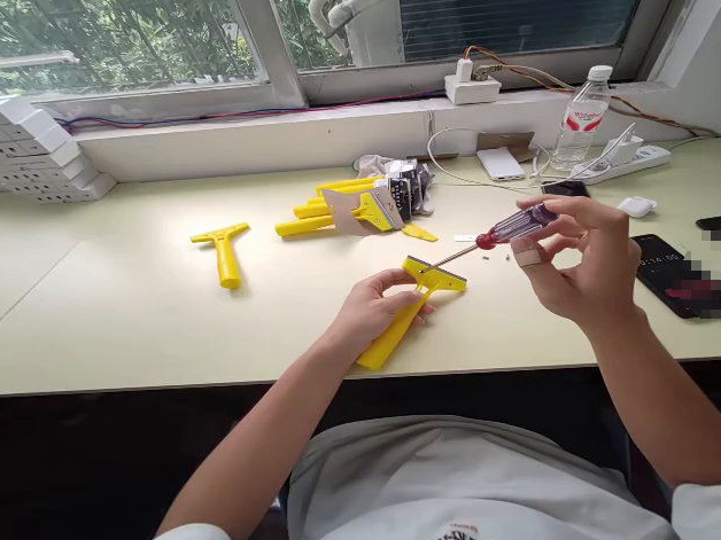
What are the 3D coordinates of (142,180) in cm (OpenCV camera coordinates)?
(-50.1, -27.6, 88.5)

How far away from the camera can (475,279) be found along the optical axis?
49.9cm

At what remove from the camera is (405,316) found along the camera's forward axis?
43.8cm

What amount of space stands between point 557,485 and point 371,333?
0.284 meters

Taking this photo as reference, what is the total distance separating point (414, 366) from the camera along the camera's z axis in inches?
17.06

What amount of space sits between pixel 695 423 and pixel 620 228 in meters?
0.235

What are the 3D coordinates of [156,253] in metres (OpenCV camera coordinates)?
(-0.347, -0.039, 0.662)

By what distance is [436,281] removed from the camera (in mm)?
469

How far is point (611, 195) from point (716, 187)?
169mm

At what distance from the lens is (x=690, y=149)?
0.657 m

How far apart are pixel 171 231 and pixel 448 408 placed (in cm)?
62.5

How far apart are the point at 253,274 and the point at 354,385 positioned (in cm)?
28.8

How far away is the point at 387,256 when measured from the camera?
1.850 feet

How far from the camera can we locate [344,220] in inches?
23.83

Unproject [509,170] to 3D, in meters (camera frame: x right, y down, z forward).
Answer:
(0.291, -0.258, 0.672)

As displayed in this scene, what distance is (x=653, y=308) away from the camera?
0.413 meters

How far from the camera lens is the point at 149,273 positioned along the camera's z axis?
629 mm
